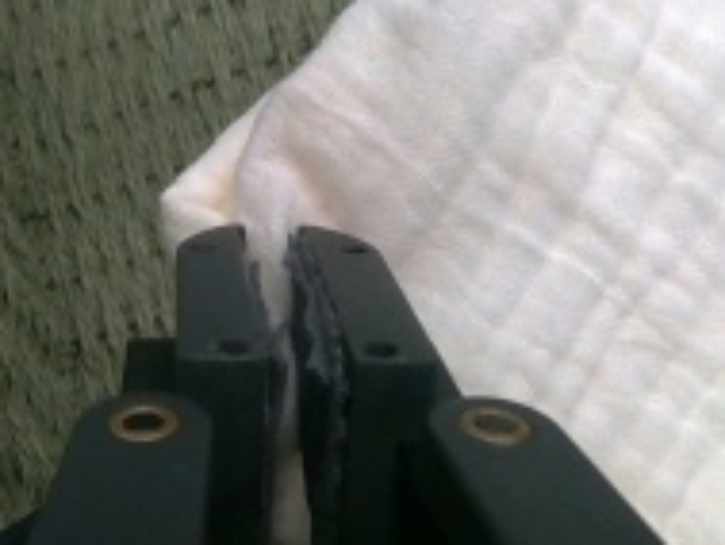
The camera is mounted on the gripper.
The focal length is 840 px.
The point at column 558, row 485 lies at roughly 70 mm from the camera.
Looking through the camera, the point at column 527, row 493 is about 69 mm away.
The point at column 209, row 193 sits 135 mm from the camera.
